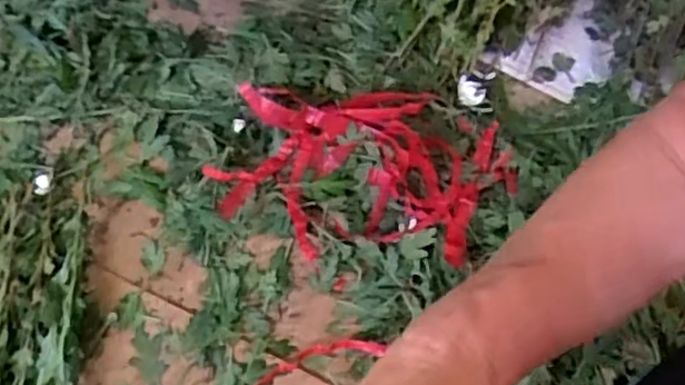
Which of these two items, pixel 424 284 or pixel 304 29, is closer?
pixel 424 284

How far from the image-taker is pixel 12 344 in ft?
2.328

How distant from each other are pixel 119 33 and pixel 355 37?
28.5 centimetres

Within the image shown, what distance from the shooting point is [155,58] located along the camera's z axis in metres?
0.846

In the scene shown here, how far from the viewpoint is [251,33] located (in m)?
0.851

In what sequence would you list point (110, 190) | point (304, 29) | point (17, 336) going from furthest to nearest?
point (304, 29) → point (110, 190) → point (17, 336)

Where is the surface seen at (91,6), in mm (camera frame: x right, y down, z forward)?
(-301, -224, 859)

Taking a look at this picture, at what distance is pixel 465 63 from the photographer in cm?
85.4

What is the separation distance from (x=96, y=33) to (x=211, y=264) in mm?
323

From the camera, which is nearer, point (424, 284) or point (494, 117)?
point (424, 284)

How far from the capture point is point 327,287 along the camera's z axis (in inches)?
29.89

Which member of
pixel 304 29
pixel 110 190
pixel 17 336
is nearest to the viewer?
pixel 17 336

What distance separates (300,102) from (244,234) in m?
0.157

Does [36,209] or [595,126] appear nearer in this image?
[36,209]

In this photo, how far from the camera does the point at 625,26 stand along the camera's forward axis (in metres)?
0.886

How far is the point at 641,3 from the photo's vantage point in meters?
0.877

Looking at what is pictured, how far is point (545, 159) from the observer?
80.8cm

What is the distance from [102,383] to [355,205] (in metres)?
0.317

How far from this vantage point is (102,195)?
782mm

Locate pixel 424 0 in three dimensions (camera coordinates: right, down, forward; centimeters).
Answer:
(9.9, -23.3, 86.9)

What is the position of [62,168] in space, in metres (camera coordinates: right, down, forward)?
(-0.309, -0.026, 0.791)

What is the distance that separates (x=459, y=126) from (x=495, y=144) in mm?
45

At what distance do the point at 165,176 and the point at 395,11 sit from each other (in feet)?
1.129
